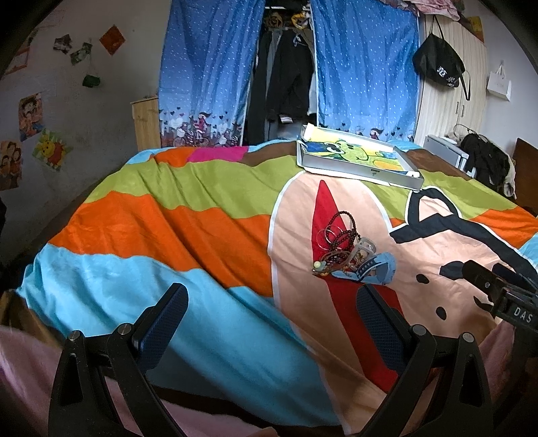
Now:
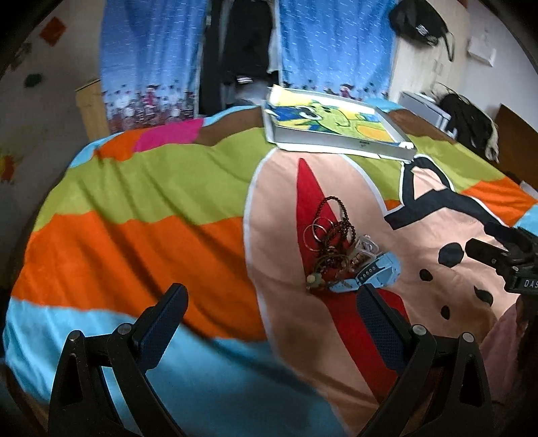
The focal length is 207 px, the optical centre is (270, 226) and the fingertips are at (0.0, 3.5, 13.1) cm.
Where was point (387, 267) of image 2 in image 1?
[383, 262]
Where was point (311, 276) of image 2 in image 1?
[317, 262]
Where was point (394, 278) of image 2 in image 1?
[390, 276]
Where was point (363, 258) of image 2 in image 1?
[363, 254]
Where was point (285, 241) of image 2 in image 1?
[301, 237]
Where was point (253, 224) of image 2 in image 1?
[277, 221]
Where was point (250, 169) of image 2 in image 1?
[281, 184]
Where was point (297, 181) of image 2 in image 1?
[317, 197]
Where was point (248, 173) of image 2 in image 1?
[279, 186]
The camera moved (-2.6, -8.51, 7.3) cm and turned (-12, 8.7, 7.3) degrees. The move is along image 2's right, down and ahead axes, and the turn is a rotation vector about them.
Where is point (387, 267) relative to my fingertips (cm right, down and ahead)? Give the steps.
Match in image 1: (383, 262)
Lens distortion: significant, but it mostly cancels in the depth
With the camera's turn undone = (383, 262) rotated by (12, -8.7, -7.3) degrees = (345, 206)
Parallax in y = 206 - 267 = -61 px
Pixels from centre = 206 - 226 = -20 px
Depth = (focal length × move down - pixels from centre × move ahead) / parallax = (207 × (-8.51) - (-20) × 7.3) / (-61) = (-1761.57 - (-146)) / (-61) = -1615.57 / (-61) = 26.5 cm
Right of the camera ≈ 17.3 cm
Down from the camera ≈ 6.0 cm
Offset = (right, down, depth) - fingertips = (17.3, 6.0, 26.5) - (0.0, 3.5, 13.1) = (17.3, 2.5, 13.4) cm
Between the fingers? no
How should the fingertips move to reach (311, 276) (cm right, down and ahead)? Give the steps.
Match in image 1: (317, 262)
Lens distortion: small
With the camera's turn undone = (317, 262) rotated by (12, -8.7, -7.3) degrees = (286, 214)
Parallax in y = 214 - 276 = -62 px
Pixels from centre = 214 - 226 = -12 px
Depth = (focal length × move down - pixels from centre × move ahead) / parallax = (207 × (-8.51) - (-12) × 7.3) / (-62) = (-1761.57 - (-87.6)) / (-62) = -1673.97 / (-62) = 27.0 cm
Right of the camera ≈ 5.5 cm
Down from the camera ≈ 6.7 cm
Offset = (right, down, depth) - fingertips = (5.5, 6.7, 27.0) - (0.0, 3.5, 13.1) = (5.5, 3.2, 13.9) cm
Between the fingers? no
